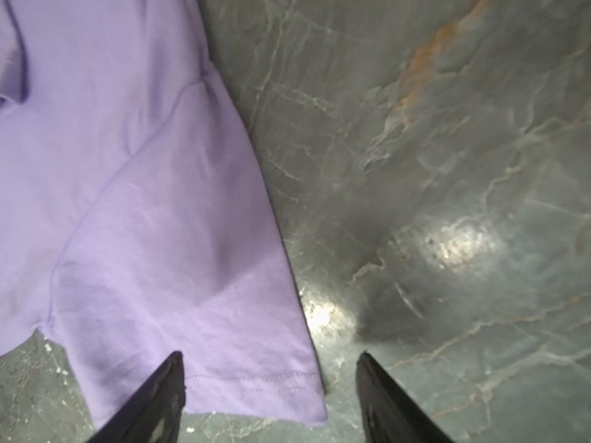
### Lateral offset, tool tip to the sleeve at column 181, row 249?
Left by 4 centimetres.

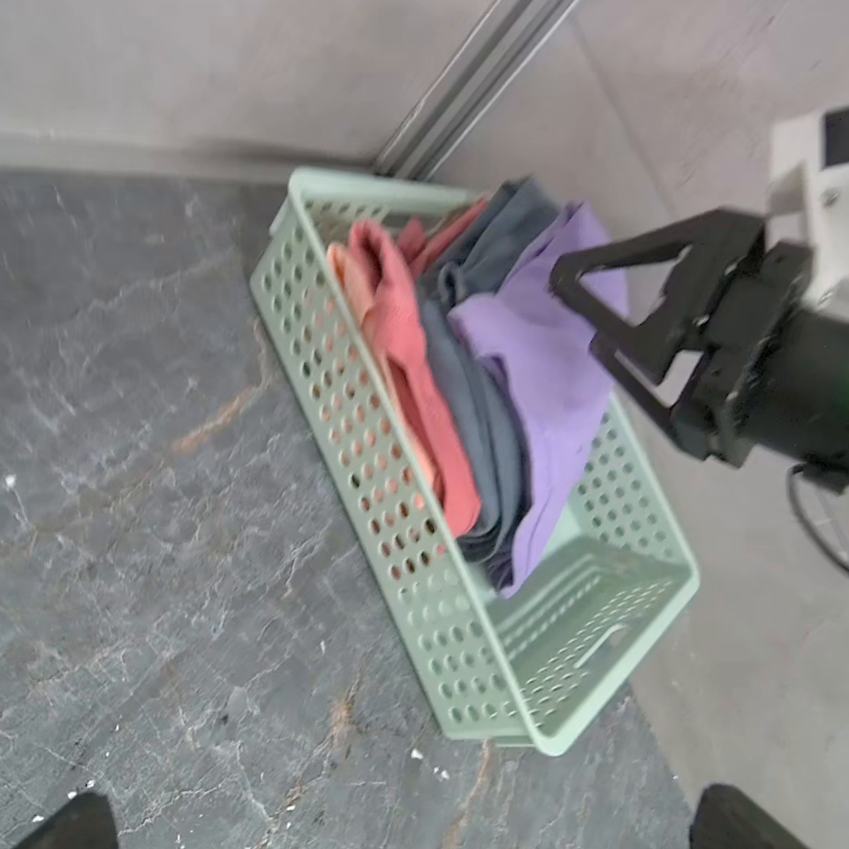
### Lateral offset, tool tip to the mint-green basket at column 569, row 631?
Right by 13 centimetres.

